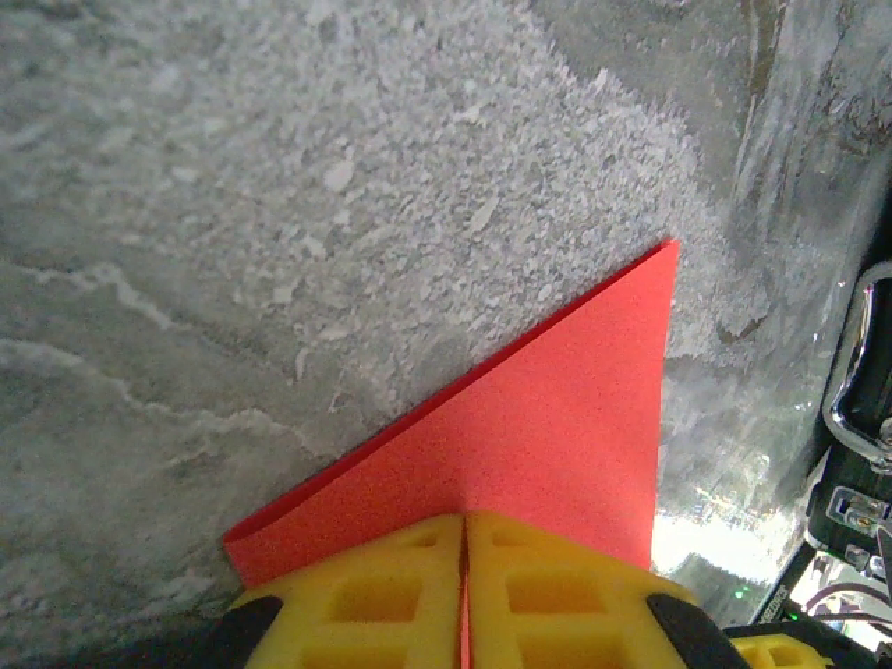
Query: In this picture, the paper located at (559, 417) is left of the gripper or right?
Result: right
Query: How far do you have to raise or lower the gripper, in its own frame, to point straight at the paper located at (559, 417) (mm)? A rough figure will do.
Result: up 14 mm
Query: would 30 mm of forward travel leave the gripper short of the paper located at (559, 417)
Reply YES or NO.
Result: NO
